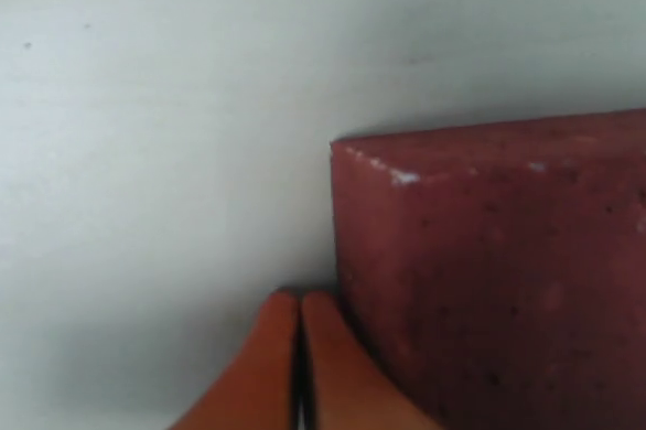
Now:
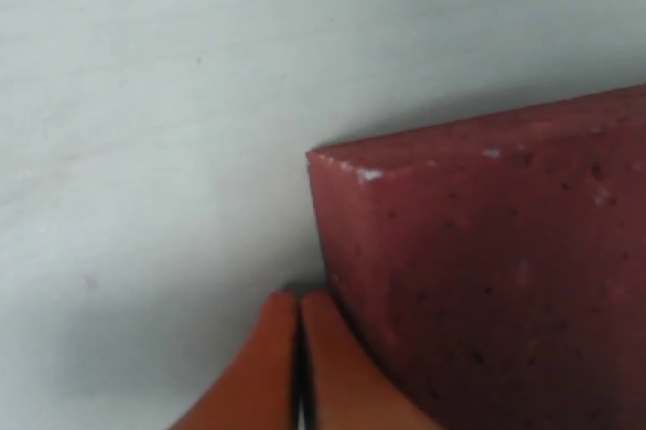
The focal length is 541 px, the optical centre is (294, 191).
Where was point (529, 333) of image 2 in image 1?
moved
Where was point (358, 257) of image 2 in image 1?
moved
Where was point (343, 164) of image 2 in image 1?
moved
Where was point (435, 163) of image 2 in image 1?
moved
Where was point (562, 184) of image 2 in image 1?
moved
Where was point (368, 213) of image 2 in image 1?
moved
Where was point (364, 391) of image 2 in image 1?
on the gripper
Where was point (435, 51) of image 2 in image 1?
out of view
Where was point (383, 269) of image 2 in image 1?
moved
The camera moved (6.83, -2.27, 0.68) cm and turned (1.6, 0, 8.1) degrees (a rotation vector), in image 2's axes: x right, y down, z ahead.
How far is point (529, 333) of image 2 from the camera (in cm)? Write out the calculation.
In image 1: it moved, so can't triangulate
Depth ≈ 8.8 cm
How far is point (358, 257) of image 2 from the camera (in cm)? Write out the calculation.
In image 1: it moved, so can't triangulate
Depth ≈ 9.3 cm
